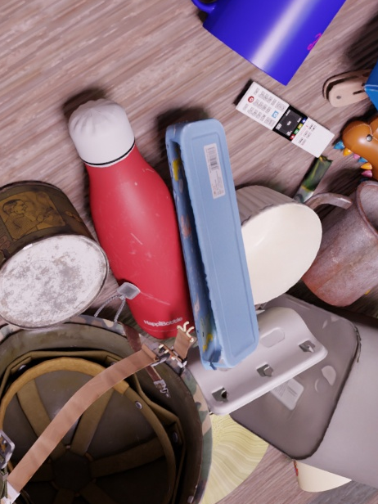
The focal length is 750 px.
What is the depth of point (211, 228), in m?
0.601
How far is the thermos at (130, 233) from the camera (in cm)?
62.0
